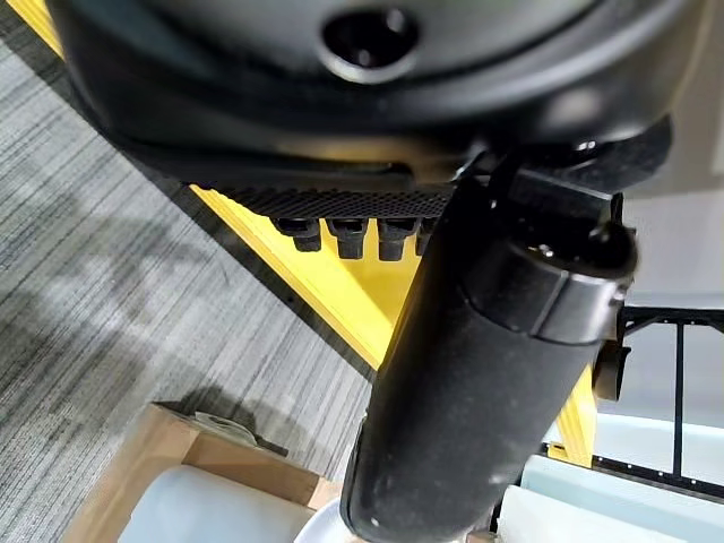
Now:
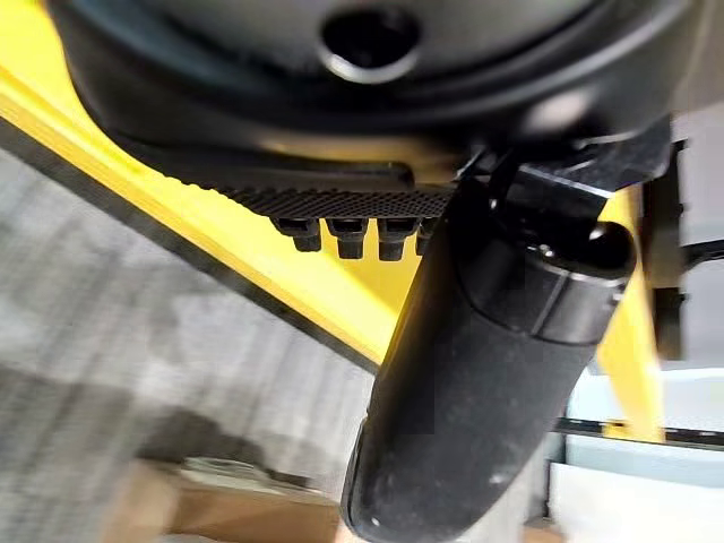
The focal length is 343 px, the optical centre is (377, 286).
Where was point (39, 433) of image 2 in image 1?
[78, 368]
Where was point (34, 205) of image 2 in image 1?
[107, 177]
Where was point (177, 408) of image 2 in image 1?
[190, 367]
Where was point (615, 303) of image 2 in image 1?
on the gripper
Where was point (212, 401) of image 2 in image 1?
[220, 366]
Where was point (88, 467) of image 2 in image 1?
[112, 404]
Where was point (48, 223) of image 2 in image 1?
[115, 194]
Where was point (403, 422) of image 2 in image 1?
on the gripper
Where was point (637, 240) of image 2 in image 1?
hidden
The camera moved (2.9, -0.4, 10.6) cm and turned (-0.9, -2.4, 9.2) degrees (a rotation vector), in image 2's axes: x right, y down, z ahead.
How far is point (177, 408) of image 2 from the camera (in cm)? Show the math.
Match in image 1: (190, 367)
Lens distortion: small
Corrected for the turn = (190, 367) rotated by (0.9, 2.4, -9.2) degrees = (223, 387)
Disparity in x = 223 − 177 = 46 px
Pixels from centre = 223 − 377 = -154 px
Depth = (focal length × move right − pixels from centre × move ahead) ÷ disparity = (343 × 2.9 − (-154) × 10.6) ÷ 46 = (994.7 − (-1632.4)) ÷ 46 = 2627.1 ÷ 46 = 57.1 cm
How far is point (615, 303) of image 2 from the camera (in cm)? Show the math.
Match in image 1: it moves with the camera, so can't triangulate
Depth by eye ≈ 6.7 cm
